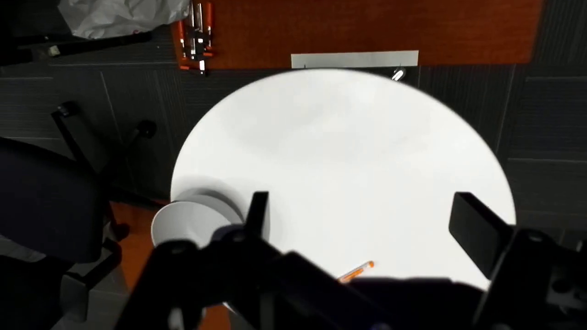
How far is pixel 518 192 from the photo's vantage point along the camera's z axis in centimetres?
132.9

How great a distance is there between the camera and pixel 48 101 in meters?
1.550

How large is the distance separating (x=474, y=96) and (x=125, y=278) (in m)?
1.913

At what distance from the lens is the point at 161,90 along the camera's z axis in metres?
1.409

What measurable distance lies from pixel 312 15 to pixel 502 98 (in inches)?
28.99

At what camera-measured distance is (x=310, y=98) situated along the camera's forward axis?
0.509 metres

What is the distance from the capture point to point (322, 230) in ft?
1.968

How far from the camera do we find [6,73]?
60.26 inches

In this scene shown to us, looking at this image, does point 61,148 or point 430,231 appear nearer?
point 430,231

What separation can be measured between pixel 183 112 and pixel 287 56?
51.6 centimetres

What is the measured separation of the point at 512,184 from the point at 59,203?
1664 mm

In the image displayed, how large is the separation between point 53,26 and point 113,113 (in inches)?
15.69

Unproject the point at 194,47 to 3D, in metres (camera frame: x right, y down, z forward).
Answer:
(-0.386, -0.449, 1.274)

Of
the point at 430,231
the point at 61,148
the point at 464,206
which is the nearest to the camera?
the point at 464,206

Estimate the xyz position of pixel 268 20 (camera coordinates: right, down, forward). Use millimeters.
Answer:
(-103, -528, 1223)

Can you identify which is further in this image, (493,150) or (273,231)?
(493,150)

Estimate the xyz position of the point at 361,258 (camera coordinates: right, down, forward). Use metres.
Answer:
(0.117, 0.168, 0.610)

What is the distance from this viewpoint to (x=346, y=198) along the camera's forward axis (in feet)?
1.850

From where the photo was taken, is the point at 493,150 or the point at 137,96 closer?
the point at 493,150

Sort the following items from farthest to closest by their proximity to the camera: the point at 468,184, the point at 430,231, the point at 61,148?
the point at 61,148, the point at 430,231, the point at 468,184

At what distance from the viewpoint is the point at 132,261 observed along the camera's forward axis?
178.3cm

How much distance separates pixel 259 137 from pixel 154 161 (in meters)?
1.193

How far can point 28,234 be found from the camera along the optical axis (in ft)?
4.072
